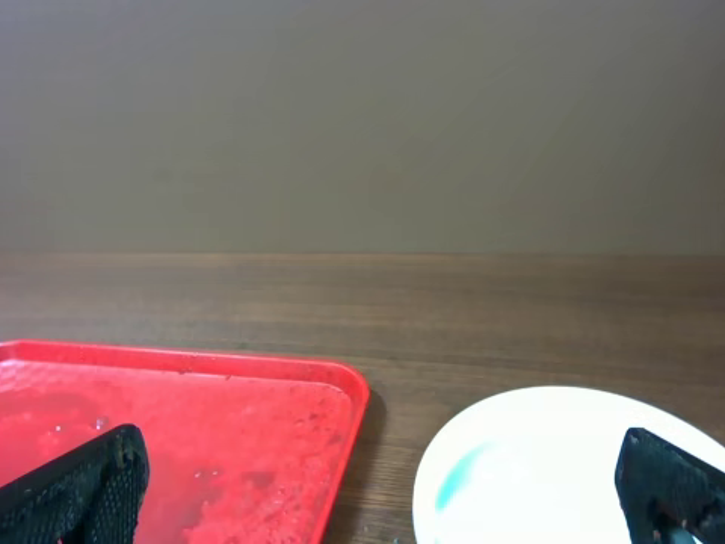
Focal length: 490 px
shift to point the fingers at the plate located at x=515, y=473: Right: 8.2 centimetres and down: 17.0 centimetres
fingers to the plate located at x=515, y=473 forward along the gripper's pointing direction: 15.3 centimetres
